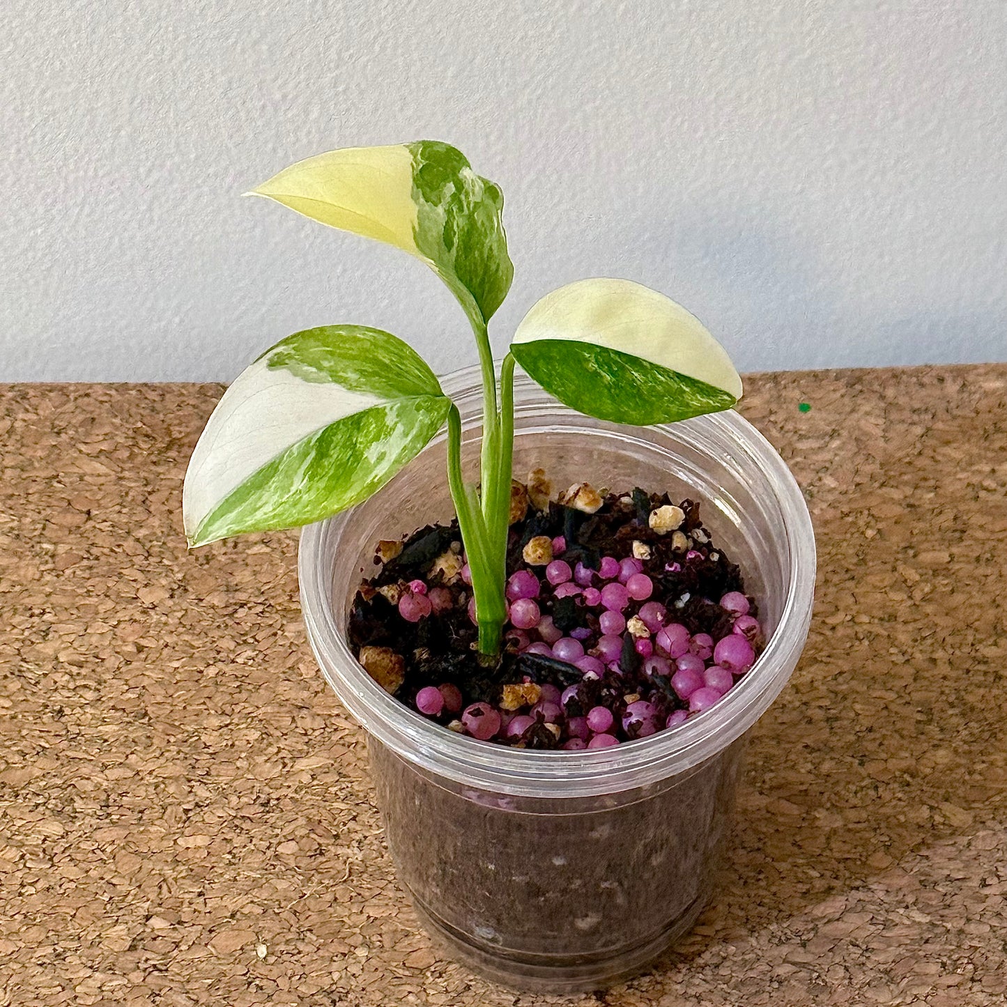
How far are the variegated plant at 400,402 and the plant in pot at 522,582 from each other?
Answer: 6.1 cm.
narrower than 10 cm, the variegated plant at 400,402? Yes or no?
Answer: Yes.
Give your best guess for how wide the plant in pot at 522,582 is.
Answer: 7.7 cm.
In the real world, how wide is the transparent container?
Answer: 6.9 cm.
How wide is the pot rim from the gripper's point of view?
Answer: 6.9 cm.
What's the z-distance of the pot rim from the camera?
Answer: 27.0 cm.
